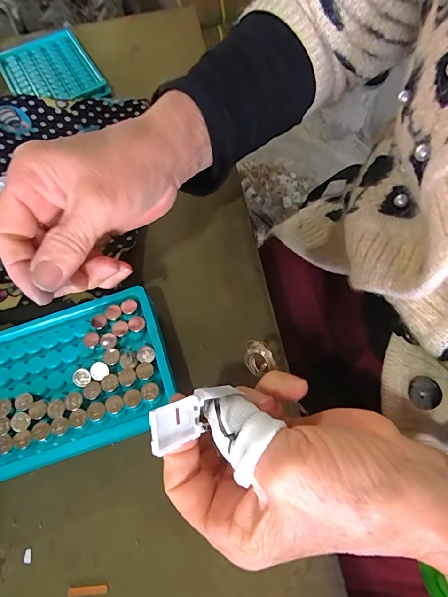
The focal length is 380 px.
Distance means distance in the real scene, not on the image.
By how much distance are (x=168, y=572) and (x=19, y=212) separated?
0.21m

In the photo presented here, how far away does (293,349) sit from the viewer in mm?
357

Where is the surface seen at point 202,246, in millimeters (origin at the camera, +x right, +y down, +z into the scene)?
(-18, -41, 312)

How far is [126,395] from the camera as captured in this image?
0.743 feet

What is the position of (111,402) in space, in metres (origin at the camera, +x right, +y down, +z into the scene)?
(-0.069, 0.065, 0.225)

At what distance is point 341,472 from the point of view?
5.46 inches

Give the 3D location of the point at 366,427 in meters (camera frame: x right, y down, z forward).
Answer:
(0.063, 0.058, 0.165)

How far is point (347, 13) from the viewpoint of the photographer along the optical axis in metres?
0.27

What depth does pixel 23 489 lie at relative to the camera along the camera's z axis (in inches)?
8.75

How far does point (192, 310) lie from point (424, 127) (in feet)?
0.59

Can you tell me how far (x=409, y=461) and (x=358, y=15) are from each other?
0.28 metres

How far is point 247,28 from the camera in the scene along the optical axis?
0.928 feet

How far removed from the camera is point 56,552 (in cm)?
20.8

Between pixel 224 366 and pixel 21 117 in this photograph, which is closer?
pixel 224 366

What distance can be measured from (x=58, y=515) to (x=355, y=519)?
0.18 m

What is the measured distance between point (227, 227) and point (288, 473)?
0.738 feet

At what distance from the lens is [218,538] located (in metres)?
0.15

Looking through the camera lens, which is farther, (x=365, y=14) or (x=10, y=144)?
(x=10, y=144)

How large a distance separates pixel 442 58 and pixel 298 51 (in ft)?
0.45

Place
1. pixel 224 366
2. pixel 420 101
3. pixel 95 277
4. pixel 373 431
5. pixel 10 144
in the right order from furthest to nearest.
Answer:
pixel 10 144 → pixel 224 366 → pixel 95 277 → pixel 420 101 → pixel 373 431

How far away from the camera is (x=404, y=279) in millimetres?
214

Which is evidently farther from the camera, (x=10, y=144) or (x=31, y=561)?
(x=10, y=144)

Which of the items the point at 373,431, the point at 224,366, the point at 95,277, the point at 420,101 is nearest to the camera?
the point at 373,431
